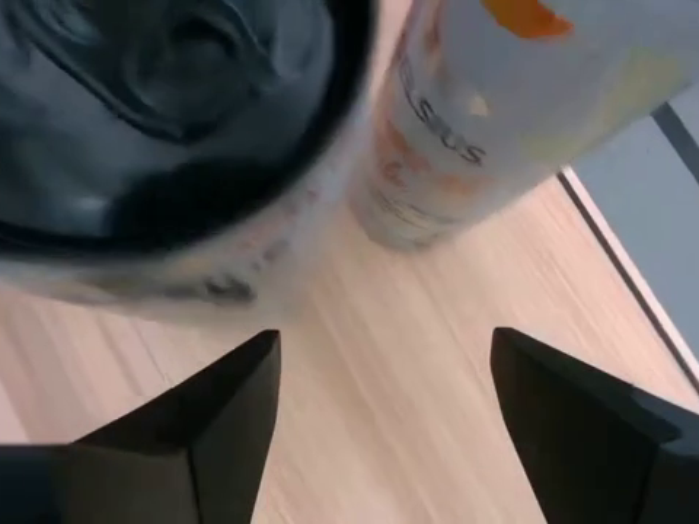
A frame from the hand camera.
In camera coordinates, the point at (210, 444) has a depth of 65 millimeters.
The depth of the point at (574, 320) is 216 millimeters.
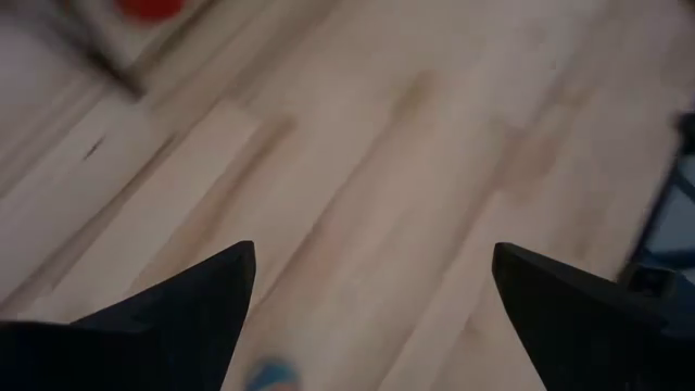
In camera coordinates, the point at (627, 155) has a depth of 445 millimeters.
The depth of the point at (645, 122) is 459 millimeters.
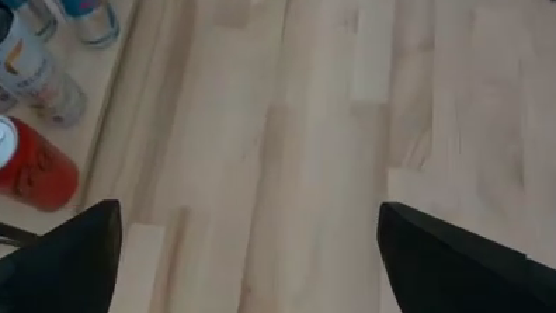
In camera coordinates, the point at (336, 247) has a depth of 490 millimeters.
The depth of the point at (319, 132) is 533 millimeters.
